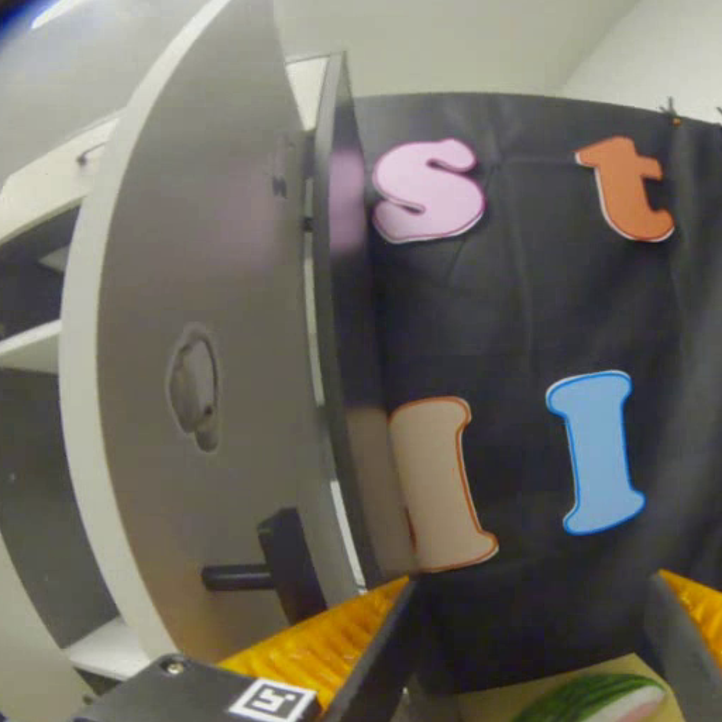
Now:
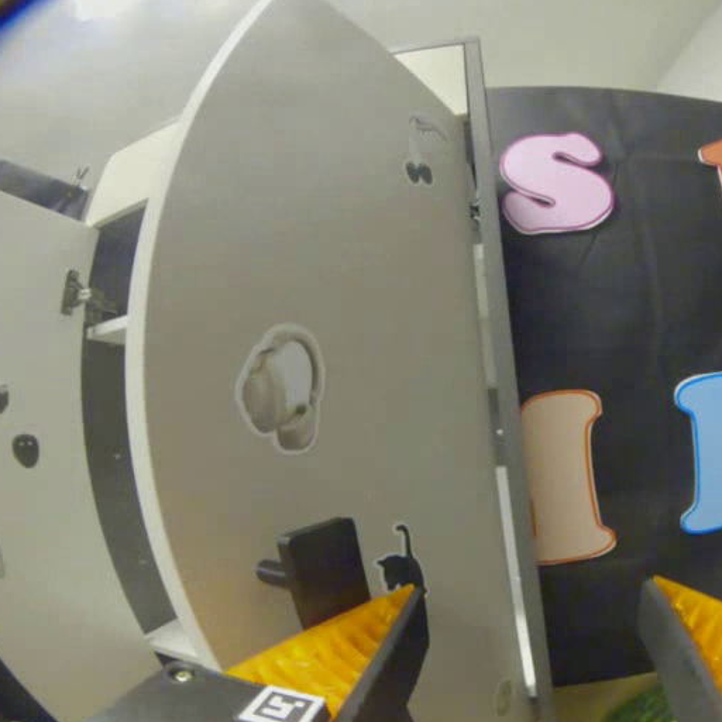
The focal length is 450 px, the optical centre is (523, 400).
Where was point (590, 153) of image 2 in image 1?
[464, 158]
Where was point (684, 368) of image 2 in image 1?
[556, 371]
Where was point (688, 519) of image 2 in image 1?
[571, 521]
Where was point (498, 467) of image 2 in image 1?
[332, 482]
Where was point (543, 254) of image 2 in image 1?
[412, 262]
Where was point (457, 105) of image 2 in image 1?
[309, 119]
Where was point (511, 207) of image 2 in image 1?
[380, 216]
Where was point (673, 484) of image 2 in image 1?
[552, 486]
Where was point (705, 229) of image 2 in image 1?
[579, 230]
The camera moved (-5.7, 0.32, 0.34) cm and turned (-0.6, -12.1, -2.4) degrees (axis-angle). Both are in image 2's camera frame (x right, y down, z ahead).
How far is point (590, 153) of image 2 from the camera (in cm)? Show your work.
Match in image 1: (464, 158)
Lens distortion: too large to triangulate
Depth by eye ≈ 72.1 cm
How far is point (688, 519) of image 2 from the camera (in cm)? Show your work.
Match in image 1: (571, 521)
Lens distortion: too large to triangulate
Depth by eye ≈ 72.7 cm
